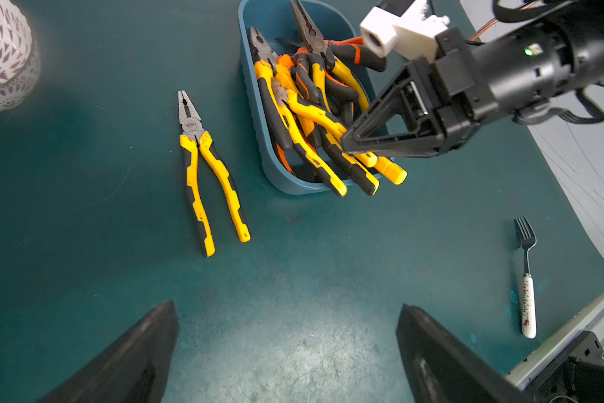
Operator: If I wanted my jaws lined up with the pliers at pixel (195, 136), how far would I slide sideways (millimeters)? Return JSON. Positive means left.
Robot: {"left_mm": 103}
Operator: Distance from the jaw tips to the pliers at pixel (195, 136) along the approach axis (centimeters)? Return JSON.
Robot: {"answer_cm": 19.3}
